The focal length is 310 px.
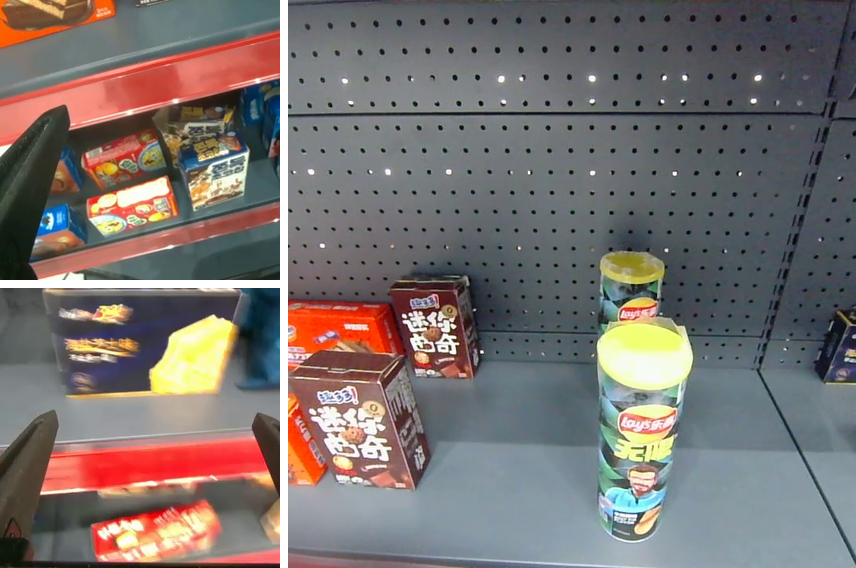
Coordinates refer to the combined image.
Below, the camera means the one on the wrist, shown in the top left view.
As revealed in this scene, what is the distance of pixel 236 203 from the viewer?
0.591 meters

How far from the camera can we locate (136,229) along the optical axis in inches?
24.26

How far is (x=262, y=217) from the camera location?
1.939 ft

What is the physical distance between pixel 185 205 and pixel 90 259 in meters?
0.218

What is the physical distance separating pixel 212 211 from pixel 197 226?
44 mm

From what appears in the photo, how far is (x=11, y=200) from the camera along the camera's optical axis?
0.288 ft

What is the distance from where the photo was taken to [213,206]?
0.599 m

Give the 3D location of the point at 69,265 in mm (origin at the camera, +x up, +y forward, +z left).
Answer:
(-252, 625, 140)

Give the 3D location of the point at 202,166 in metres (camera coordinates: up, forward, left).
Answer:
(-0.044, 0.501, -0.104)

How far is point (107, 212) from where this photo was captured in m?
0.564

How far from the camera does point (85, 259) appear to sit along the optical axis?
2.044 ft

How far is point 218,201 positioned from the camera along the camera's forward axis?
597 millimetres

